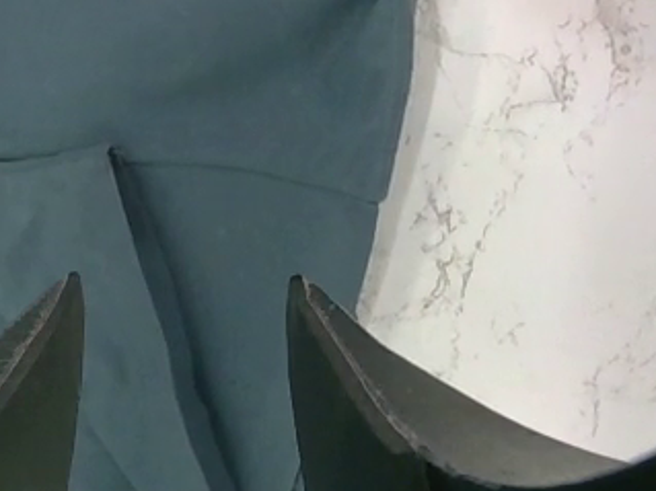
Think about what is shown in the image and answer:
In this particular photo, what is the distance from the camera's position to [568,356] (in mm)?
354

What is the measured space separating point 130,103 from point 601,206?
0.204 m

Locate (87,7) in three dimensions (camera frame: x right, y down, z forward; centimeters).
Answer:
(-10.4, -10.4, 33.3)

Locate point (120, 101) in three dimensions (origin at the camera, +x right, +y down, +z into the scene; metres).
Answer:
(-0.089, -0.061, 0.332)

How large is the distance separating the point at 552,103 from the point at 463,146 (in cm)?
4.3

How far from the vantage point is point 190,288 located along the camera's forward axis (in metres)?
0.331

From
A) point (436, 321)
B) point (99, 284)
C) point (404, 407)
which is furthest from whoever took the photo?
point (436, 321)

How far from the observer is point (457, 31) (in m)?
0.356

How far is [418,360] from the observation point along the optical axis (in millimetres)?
345

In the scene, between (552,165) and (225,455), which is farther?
(552,165)

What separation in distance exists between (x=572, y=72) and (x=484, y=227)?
78 mm

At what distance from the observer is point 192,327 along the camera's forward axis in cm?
33.0

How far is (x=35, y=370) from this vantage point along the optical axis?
99 millimetres

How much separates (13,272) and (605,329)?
0.809 feet

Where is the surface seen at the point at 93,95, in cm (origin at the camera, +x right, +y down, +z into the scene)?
(-10.0, -6.4, 33.1)

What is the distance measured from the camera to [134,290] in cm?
32.7

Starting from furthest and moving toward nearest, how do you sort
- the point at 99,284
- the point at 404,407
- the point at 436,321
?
the point at 436,321 → the point at 99,284 → the point at 404,407

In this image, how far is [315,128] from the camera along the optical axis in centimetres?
33.9

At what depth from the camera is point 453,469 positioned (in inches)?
2.77

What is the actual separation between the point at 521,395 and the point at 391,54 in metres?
0.149

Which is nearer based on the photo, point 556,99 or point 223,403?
point 223,403

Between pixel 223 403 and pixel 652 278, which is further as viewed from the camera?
pixel 652 278

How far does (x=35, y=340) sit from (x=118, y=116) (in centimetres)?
23.8
